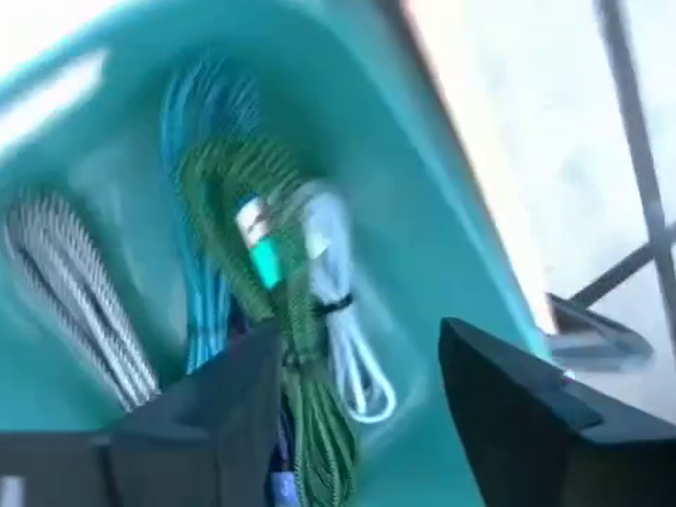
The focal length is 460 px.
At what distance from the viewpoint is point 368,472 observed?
0.728ft

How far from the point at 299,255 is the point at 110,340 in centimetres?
7.6

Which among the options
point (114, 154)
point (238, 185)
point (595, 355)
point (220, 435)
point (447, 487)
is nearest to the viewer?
point (220, 435)

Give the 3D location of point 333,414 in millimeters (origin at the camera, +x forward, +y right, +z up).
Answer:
(190, -2, -67)

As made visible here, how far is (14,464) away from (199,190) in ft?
0.33

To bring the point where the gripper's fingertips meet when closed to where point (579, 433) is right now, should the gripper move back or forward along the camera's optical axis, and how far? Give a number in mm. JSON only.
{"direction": "back", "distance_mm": 49}

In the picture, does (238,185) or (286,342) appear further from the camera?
(286,342)

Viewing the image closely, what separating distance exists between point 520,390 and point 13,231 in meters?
0.15

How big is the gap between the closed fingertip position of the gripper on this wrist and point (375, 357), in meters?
0.10

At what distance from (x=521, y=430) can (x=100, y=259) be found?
14.6 cm

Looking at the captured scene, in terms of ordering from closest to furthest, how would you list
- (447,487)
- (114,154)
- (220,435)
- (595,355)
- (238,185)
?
(220,435)
(238,185)
(114,154)
(447,487)
(595,355)

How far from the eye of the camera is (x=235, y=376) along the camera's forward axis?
74mm

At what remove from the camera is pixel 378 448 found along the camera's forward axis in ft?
0.74

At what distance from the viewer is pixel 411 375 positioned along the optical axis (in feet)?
0.72

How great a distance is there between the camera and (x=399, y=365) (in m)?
0.22

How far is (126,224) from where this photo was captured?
167mm

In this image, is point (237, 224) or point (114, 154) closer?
point (237, 224)

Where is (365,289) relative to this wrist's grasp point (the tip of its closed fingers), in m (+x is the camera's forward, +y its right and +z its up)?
(0.091, 0.004, 0.004)

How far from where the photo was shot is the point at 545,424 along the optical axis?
0.218ft

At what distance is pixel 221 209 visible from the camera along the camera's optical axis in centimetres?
13.1

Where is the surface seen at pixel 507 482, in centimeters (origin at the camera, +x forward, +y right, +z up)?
(7.7, 2.8, -3.8)

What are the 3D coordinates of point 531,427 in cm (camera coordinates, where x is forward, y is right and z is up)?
(7.0, 2.9, -2.6)

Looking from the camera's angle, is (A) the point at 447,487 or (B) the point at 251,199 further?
(A) the point at 447,487

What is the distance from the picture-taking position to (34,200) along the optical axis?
14.5 centimetres

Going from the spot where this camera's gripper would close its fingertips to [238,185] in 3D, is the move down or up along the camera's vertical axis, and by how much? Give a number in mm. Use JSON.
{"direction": "up", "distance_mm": 39}

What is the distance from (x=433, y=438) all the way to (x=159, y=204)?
15.9 cm

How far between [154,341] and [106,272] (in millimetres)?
34
